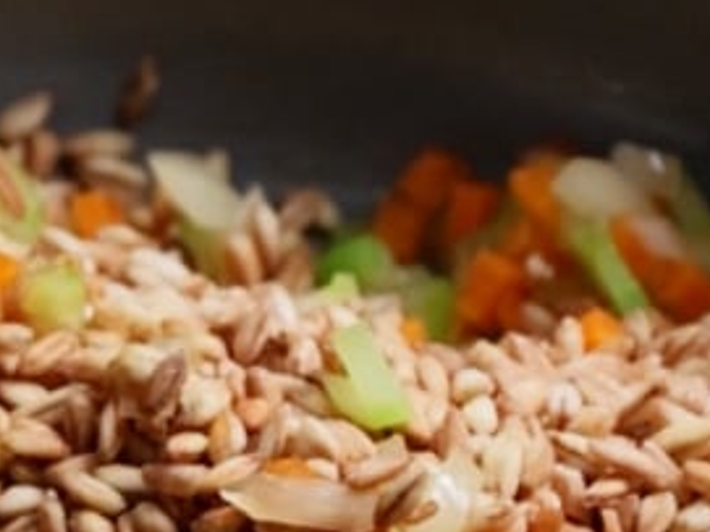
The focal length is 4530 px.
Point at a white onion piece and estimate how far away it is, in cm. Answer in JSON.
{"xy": [305, 504], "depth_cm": 45.1}
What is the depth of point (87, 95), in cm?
52.7
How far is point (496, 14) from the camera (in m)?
0.520
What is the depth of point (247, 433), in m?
0.461
